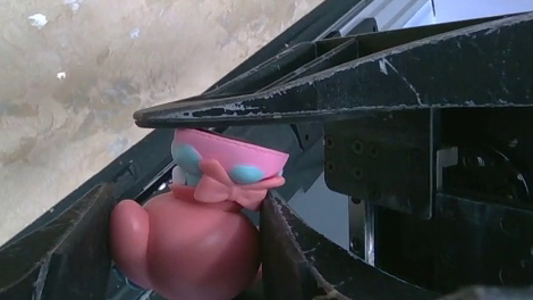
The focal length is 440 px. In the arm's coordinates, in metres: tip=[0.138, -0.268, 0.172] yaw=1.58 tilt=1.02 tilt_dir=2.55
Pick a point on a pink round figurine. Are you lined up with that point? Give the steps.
Pink round figurine: pixel (187, 244)
Spot straight below the gripper: (186, 193)
Error right in the image ≈ -0.017 m
Error up in the image ≈ -0.009 m
Image right, in the arm's axes = (cos(yaw), sin(yaw)) = (cos(1.58), sin(1.58)) = (-0.009, 1.000)
Image up, in the arm's axes = (-sin(yaw), cos(yaw)) = (-1.000, -0.009)
Move = error right * image right + error up * image up = -0.017 * (-0.009, 1.000) + (-0.009) * (-1.000, -0.009) = (0.009, -0.017) m
Target = tip + move = (0.138, -0.268) + (0.009, -0.017) = (0.147, -0.285) m
Length of the move = sqrt(0.009^2 + (-0.017)^2) = 0.019 m
Lined up (within 0.02 m)? 0.019 < 0.02, so yes
